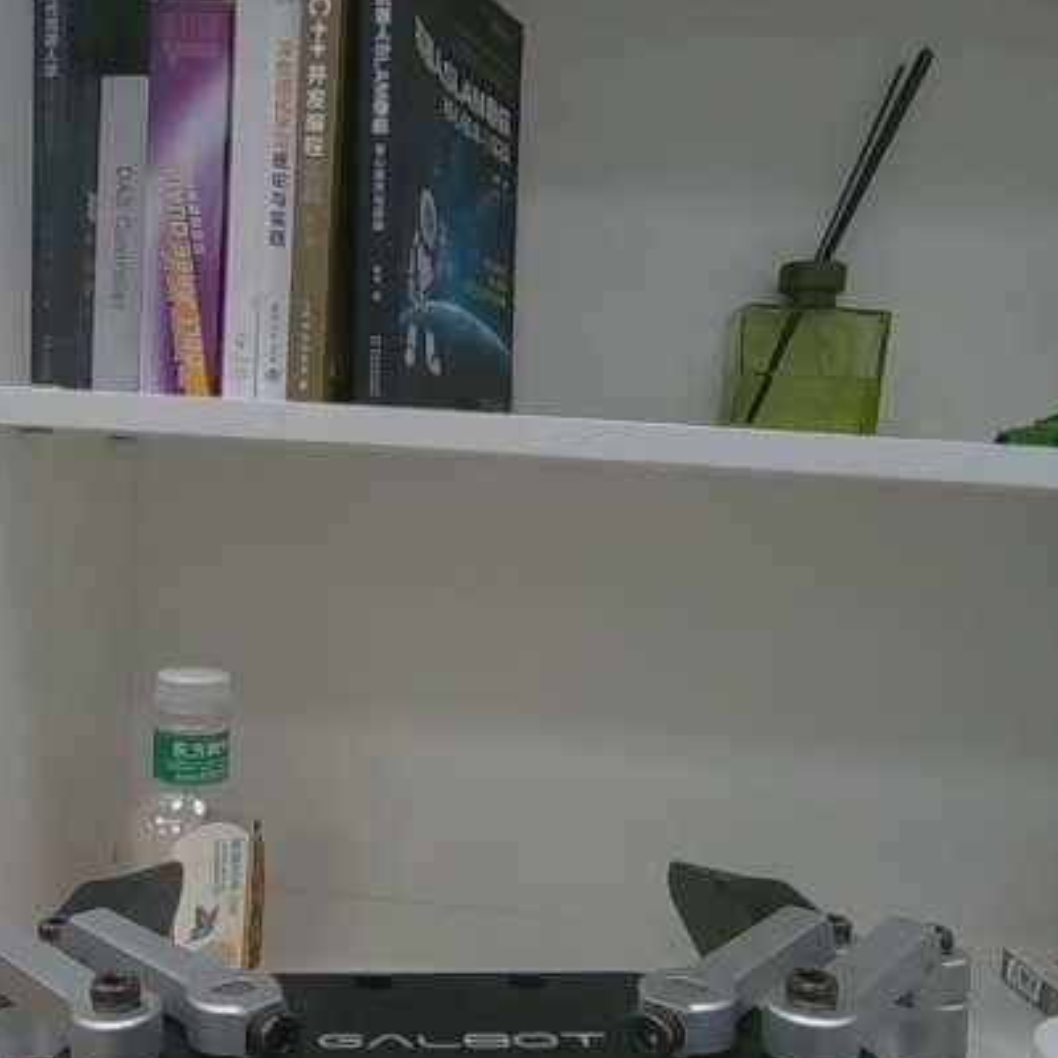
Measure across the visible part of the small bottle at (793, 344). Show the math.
Actual span ≈ 8.9 cm
Edges: (730, 340), (883, 351)
Span in pixels = sqrt((883 - 730)^2 + (351 - 340)^2) = 153 px
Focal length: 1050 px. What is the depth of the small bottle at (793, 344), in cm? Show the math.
Distance = focal length * actual span / span in pixels = 1050 * 8.9 / 153 = 61.1 cm
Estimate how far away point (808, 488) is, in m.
0.495
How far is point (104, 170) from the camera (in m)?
0.533
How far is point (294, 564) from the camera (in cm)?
71.6
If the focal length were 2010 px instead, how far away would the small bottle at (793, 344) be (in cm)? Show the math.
Distance = focal length * actual span / span in pixels = 2010 * 8.9 / 153 = 116.9 cm
